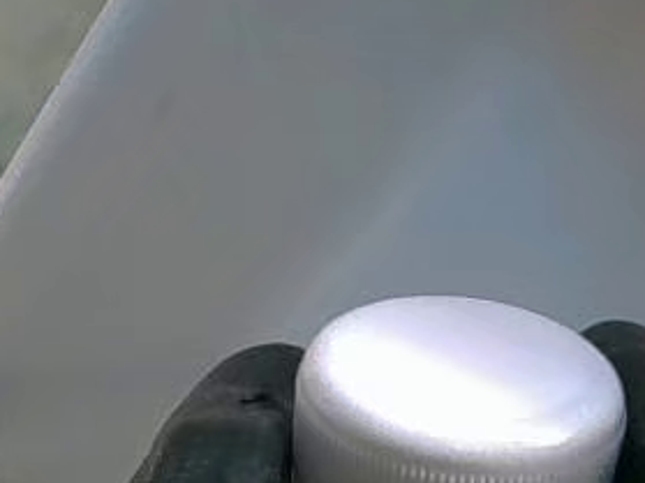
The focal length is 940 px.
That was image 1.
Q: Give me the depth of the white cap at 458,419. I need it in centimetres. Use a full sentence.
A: Measured from the camera, the white cap at 458,419 is 7.0 cm away.
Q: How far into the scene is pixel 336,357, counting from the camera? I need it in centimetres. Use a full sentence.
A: As far as I can tell, pixel 336,357 is 7.9 cm from the camera.
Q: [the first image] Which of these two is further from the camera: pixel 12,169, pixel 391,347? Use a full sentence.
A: Of pixel 12,169 and pixel 391,347, the more distant from the viewpoint is pixel 12,169.
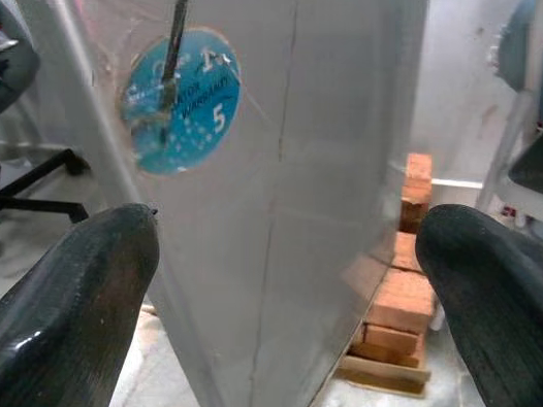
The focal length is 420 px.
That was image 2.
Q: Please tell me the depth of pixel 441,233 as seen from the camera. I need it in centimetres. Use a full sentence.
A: Pixel 441,233 has a depth from the camera of 9.1 cm.
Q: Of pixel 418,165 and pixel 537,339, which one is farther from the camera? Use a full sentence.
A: Comparing how far pixel 537,339 and pixel 418,165 are from the camera, the farther is pixel 418,165.
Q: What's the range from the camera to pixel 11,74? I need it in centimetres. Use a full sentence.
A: The camera is separated from pixel 11,74 by 102.3 cm.
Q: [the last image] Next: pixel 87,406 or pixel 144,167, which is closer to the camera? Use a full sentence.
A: In the depth comparison of pixel 87,406 and pixel 144,167, the closer one is pixel 87,406.
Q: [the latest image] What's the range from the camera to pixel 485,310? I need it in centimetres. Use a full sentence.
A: Measured from the camera, pixel 485,310 is 7.7 cm away.
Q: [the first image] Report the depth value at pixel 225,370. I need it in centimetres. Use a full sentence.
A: From where the picture was taken, pixel 225,370 is about 8.7 cm away.
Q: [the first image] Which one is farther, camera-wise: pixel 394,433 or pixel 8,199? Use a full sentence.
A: Comparing pixel 394,433 with pixel 8,199, the object at greater depth is pixel 8,199.
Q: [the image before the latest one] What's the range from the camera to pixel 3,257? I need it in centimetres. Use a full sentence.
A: The depth at pixel 3,257 is 20.3 cm.
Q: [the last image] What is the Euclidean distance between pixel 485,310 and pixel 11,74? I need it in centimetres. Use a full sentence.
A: The distance of pixel 485,310 from pixel 11,74 is about 120.9 cm.
